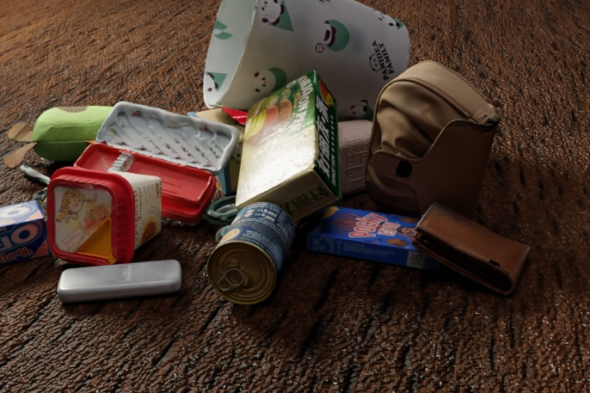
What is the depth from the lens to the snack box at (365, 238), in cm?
94.3
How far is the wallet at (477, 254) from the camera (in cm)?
87.8
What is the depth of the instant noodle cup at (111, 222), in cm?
95.9
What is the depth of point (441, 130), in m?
0.906
